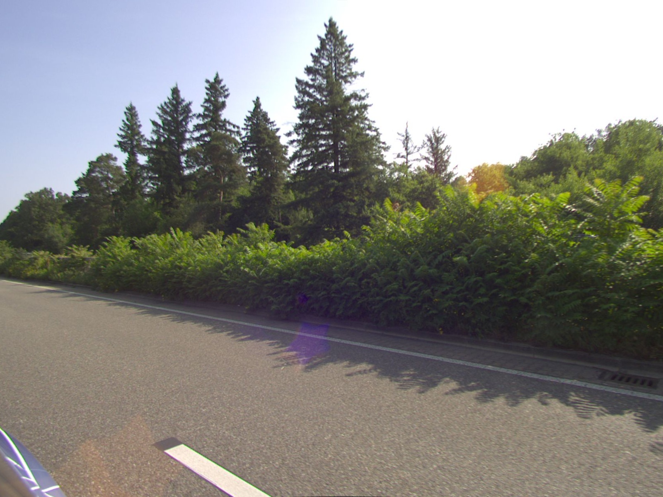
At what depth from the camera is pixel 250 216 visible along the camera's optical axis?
56.0m

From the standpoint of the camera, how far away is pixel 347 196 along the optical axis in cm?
4451

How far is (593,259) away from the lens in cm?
549

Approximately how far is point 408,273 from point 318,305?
2.26m

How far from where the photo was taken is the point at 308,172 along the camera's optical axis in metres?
44.7

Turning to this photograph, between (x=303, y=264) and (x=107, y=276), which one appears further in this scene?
(x=107, y=276)

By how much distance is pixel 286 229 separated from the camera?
56906 mm

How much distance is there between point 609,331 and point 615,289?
1.83 feet

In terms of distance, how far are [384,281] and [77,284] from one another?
17649 millimetres

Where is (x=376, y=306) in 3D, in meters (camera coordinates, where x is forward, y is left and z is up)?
(7.74, -0.85, -1.06)

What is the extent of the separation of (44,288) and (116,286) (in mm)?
7462

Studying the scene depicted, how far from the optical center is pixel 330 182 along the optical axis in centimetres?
4106

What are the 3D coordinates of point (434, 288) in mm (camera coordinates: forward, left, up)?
(7145, -1801, -671)

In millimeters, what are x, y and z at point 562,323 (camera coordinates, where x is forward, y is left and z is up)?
(5493, -3118, -987)

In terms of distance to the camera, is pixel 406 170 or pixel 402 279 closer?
pixel 402 279

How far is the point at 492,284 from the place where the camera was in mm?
6591

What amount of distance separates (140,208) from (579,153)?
68.7 m

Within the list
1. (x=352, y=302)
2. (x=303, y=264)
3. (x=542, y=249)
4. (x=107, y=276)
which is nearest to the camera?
(x=542, y=249)

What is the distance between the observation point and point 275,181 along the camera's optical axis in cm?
5653

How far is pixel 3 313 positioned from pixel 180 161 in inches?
2419

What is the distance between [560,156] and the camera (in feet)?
133

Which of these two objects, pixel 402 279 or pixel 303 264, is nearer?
pixel 402 279

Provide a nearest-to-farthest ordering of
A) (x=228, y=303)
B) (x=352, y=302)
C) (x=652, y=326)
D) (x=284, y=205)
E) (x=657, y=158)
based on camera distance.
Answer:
(x=652, y=326) → (x=352, y=302) → (x=228, y=303) → (x=657, y=158) → (x=284, y=205)
